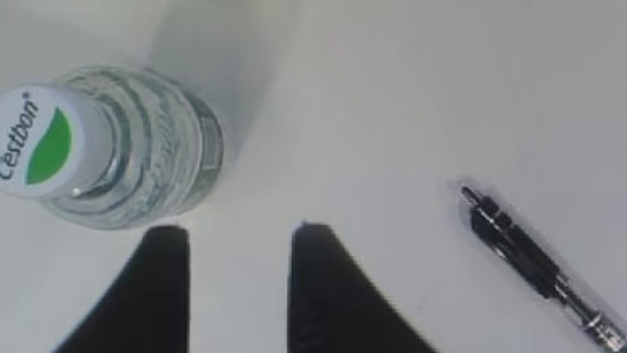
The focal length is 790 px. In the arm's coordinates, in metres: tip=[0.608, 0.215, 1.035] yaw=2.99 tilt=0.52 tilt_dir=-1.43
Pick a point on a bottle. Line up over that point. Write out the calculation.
Bottle: at (115, 148)
Where the gripper would land: (317, 212)
Gap right in the picture ≈ -0.052 m
Gap up in the picture ≈ 0.024 m
Picture right, in the arm's axes = (cos(yaw), sin(yaw)) = (cos(2.99), sin(2.99)) = (-0.989, 0.151)
Picture up, in the arm's axes = (-sin(yaw), cos(yaw)) = (-0.151, -0.989)
Move = gap right × picture right + gap up × picture up = -0.052 × (-0.989, 0.151) + 0.024 × (-0.151, -0.989) = (0.048, -0.032) m
New position = tip + move = (0.608, 0.215) + (0.048, -0.032) = (0.656, 0.183) m
Distance to move = √(0.048² + (-0.032)²) = 0.058 m
Lined up to begin with (within 0.02 m)? 0.058 ≥ 0.02, so no
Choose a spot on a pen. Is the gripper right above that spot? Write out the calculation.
Pen: at (493, 225)
Where the gripper would land: (317, 212)
Gap right in the picture ≈ 0.077 m
Gap up in the picture ≈ -0.004 m
Picture right, in the arm's axes = (cos(yaw), sin(yaw)) = (cos(2.99), sin(2.99)) = (-0.989, 0.151)
Picture up, in the arm's axes = (-sin(yaw), cos(yaw)) = (-0.151, -0.989)
Move = gap right × picture right + gap up × picture up = 0.077 × (-0.989, 0.151) + (-0.004) × (-0.151, -0.989) = (-0.076, 0.016) m
New position = tip + move = (0.608, 0.215) + (-0.076, 0.016) = (0.532, 0.231) m
Distance to move = √((-0.076)² + 0.016²) = 0.078 m
Lined up (within 0.02 m)? 0.078 ≥ 0.02, so no
